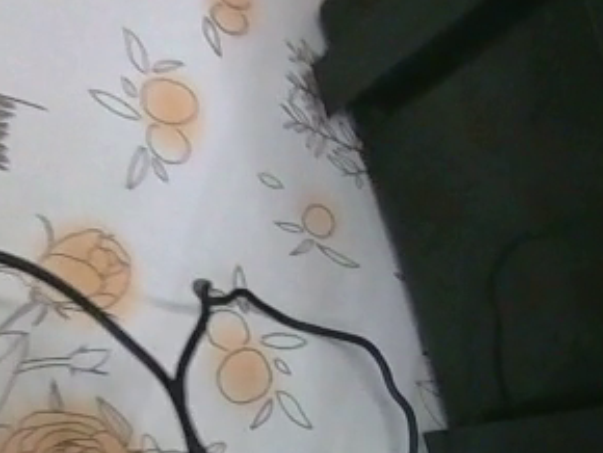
Operator: Next: the point at column 167, row 343 or the point at column 433, row 204, which is closer to the camera?
Robot: The point at column 167, row 343, it seems.
Operator: Need depth of the point at column 456, row 136 from the camera. In metres, please.
Robot: It's roughly 0.177 m from the lens.
Operator: Estimate the camera's range to the point at column 202, row 82. In metres, please.
Robot: Looks like 0.183 m.
Operator: What's the 3D distance the point at column 433, row 204 to the point at column 491, row 248 in metres?
Robot: It's about 0.019 m.
Operator: Need depth of the point at column 138, row 215 from the camera. In metres, please.
Robot: 0.164 m or so.
Operator: Report the point-to-point distance between the point at column 167, row 343 and the point at column 138, row 215. In metres, please.
Robot: Close to 0.027 m.
Operator: At what distance from the camera does the point at column 491, row 248 appear in metres?
Robot: Its depth is about 0.173 m.
Operator: How far off is the point at column 300, row 306 from whoever took this picture in metres?
Robot: The depth is 0.178 m.
